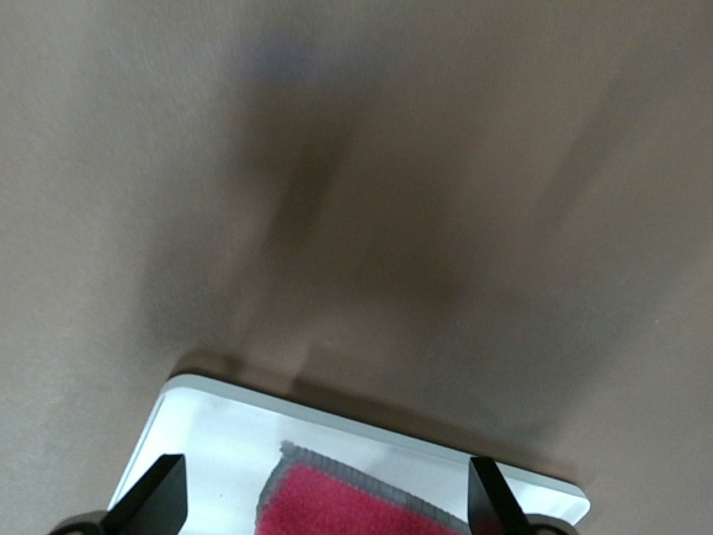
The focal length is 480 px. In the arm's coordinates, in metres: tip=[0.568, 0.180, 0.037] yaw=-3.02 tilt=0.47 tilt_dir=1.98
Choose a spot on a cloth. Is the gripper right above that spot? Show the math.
Cloth: at (356, 528)
Where the gripper would land: (319, 375)
Offset right in the picture ≈ 0.007 m
Offset up in the picture ≈ -0.011 m
Picture right, in the arm's axes = (cos(yaw), sin(yaw)) = (cos(-3.02), sin(-3.02)) = (-0.993, -0.121)
Picture up, in the arm's axes = (-sin(yaw), cos(yaw)) = (0.121, -0.993)
Move = offset right · picture right + offset up · picture up = 0.007 · (-0.993, -0.121) + (-0.011) · (0.121, -0.993) = (-0.008, 0.010) m
New position = tip + move = (0.568, 0.180) + (-0.008, 0.010) = (0.560, 0.190) m
Distance to move = √((-0.008)² + 0.010²) = 0.013 m
Lined up (within 0.02 m)? 0.013 < 0.02, so yes
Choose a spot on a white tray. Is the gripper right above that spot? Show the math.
White tray: at (208, 446)
Where the gripper would land: (319, 375)
Offset right in the picture ≈ -0.051 m
Offset up in the picture ≈ -0.030 m
Picture right, in the arm's axes = (cos(yaw), sin(yaw)) = (cos(-3.02), sin(-3.02)) = (-0.993, -0.121)
Picture up, in the arm's axes = (-sin(yaw), cos(yaw)) = (0.121, -0.993)
Move = offset right · picture right + offset up · picture up = -0.051 · (-0.993, -0.121) + (-0.030) · (0.121, -0.993) = (0.047, 0.036) m
New position = tip + move = (0.568, 0.180) + (0.047, 0.036) = (0.615, 0.216) m
Distance to move = √(0.047² + 0.036²) = 0.059 m
Lined up (within 0.02 m)? 0.059 ≥ 0.02, so no
